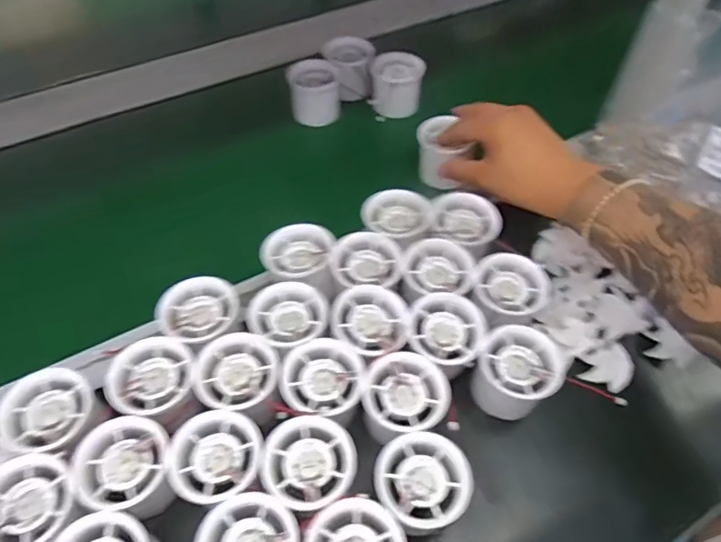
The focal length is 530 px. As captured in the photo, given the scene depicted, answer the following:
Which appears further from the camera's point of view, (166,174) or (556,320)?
(166,174)

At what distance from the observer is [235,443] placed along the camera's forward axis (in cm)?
34.8

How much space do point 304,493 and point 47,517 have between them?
6.09 inches

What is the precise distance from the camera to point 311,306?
40.2cm

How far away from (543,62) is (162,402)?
1.833 meters

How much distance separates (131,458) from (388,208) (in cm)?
28.1

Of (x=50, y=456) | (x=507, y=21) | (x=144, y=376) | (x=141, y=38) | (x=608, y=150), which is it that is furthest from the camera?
(x=141, y=38)

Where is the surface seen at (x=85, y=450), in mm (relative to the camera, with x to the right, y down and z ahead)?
(-175, 114, 336)

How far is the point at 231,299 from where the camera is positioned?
0.401 metres

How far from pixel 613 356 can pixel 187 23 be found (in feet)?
7.808

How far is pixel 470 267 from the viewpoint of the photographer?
424 mm

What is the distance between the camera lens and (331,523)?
319 mm

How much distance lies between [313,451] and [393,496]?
5.9cm

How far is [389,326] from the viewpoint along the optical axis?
397 millimetres

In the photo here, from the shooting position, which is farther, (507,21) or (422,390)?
(507,21)

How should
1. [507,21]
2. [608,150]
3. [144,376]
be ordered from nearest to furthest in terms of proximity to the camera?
[144,376] → [608,150] → [507,21]

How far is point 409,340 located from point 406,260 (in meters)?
0.073

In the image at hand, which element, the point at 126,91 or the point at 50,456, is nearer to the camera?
the point at 50,456

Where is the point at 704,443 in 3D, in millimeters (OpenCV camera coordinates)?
(277, 139, 424)

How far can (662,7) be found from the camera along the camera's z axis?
48.2 cm

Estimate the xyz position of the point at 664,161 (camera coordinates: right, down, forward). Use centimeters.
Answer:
(28.7, -10.3, 49.7)

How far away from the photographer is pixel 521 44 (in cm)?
181.7

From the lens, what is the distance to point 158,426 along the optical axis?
1.123 ft
